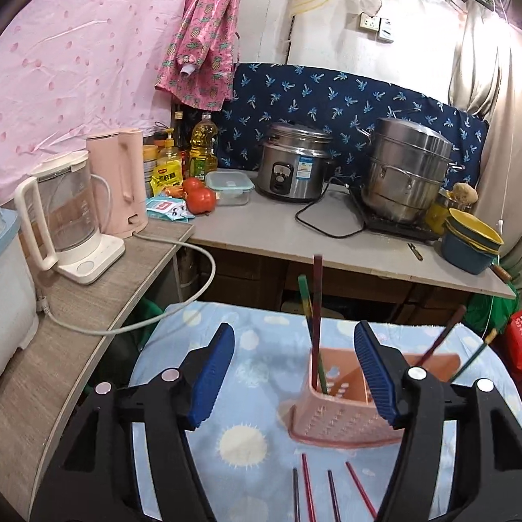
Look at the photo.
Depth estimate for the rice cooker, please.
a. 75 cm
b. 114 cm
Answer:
a
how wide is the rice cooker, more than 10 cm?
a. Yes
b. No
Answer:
a
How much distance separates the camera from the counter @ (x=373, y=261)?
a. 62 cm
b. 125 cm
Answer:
a
